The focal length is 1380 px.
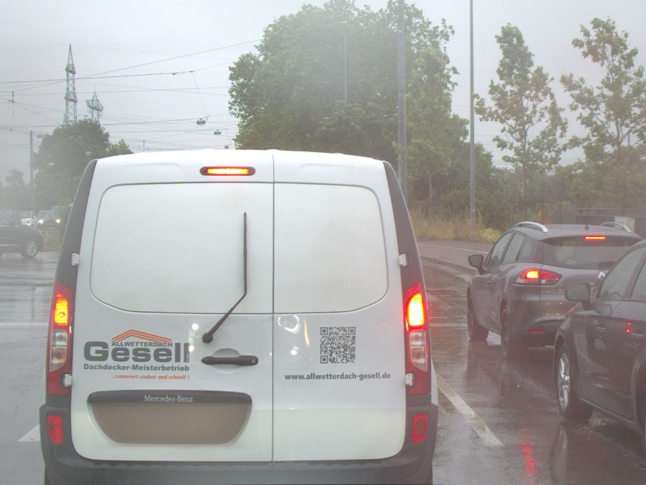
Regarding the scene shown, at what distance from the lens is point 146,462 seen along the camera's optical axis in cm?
572

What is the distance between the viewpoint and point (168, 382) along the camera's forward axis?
18.9 feet

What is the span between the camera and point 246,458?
18.8 ft

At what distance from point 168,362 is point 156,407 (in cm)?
19

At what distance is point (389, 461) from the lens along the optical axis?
5.80m

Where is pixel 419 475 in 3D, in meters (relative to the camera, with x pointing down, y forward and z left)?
(0.96, 5.74, -0.40)

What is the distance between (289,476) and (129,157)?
4.84 feet

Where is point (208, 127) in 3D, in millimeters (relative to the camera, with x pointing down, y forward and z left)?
(-478, 5773, 478)

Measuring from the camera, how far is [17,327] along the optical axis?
5.86 meters

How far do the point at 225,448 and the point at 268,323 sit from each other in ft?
1.78

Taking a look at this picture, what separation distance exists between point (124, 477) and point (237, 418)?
521 millimetres

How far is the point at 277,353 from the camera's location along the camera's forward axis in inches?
227

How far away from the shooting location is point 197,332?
5768 millimetres

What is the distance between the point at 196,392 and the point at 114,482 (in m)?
0.49

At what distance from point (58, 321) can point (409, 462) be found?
158cm

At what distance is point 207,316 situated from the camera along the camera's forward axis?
5.78m

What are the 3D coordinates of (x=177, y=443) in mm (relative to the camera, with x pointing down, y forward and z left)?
(827, 5749, 603)

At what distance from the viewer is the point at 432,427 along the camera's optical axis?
5.84m
